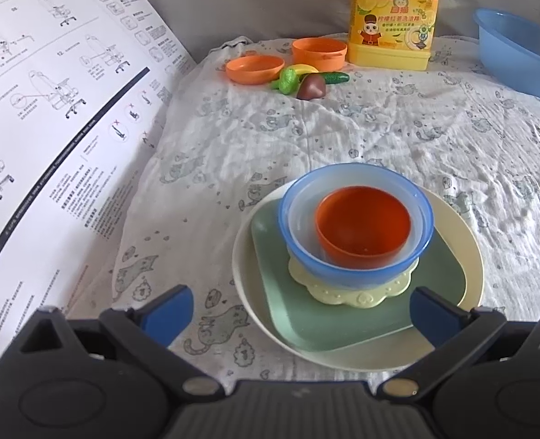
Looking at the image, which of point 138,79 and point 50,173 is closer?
point 50,173

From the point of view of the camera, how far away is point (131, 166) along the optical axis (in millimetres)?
399

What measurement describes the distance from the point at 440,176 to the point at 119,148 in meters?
0.38

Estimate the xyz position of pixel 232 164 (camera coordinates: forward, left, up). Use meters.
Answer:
(0.356, 0.040, 0.058)

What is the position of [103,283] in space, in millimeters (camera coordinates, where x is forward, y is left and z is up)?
(292, 160, -61)

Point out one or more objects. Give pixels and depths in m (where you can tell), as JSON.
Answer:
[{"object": "orange plate", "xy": [255, 69]}, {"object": "blue basin", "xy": [530, 54], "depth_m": 0.389}, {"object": "round cream plate", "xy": [470, 251], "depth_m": 0.228}, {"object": "yellow detergent jug", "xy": [393, 13], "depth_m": 0.448}, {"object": "blue bowl", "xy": [360, 269], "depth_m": 0.202}, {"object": "large instruction sheet", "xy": [31, 105], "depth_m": 0.304}]

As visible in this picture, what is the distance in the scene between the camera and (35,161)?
0.29 m

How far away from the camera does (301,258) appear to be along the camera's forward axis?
8.08 inches

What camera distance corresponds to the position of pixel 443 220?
25.5 cm

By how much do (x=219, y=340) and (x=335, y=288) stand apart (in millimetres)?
87

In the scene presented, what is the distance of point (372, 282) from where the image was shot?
200 mm

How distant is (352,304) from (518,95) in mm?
533

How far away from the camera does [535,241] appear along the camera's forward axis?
25.3 cm

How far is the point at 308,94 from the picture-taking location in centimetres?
43.9

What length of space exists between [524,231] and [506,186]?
2.52 inches

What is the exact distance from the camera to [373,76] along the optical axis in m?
0.49

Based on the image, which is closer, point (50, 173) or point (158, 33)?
point (50, 173)

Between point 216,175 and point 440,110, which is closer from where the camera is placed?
point 216,175
